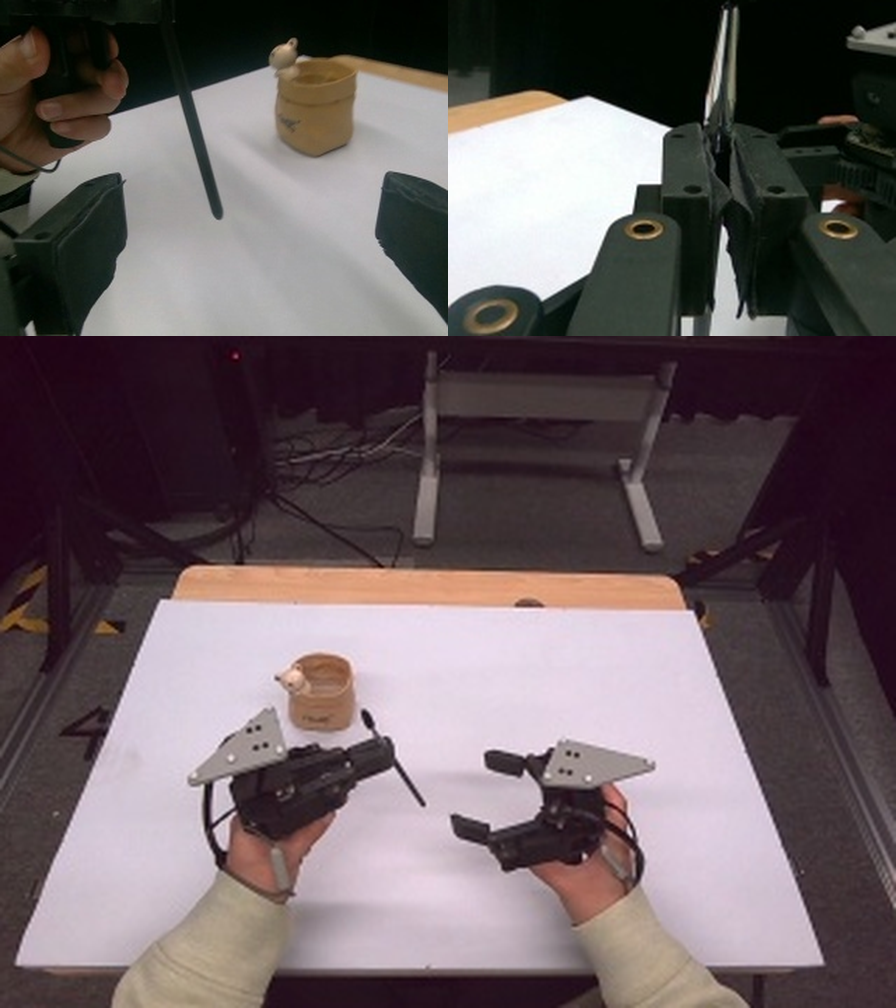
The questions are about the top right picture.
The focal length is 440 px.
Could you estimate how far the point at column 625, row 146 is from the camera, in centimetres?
I'd estimate 52.9 centimetres.
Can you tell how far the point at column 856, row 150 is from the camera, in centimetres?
It's 23.4 centimetres away.
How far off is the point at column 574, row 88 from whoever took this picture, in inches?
Approximately 53.6 inches.
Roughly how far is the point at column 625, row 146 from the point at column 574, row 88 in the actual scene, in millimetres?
Approximately 893 millimetres.
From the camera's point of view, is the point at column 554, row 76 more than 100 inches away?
no
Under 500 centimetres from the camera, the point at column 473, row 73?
yes
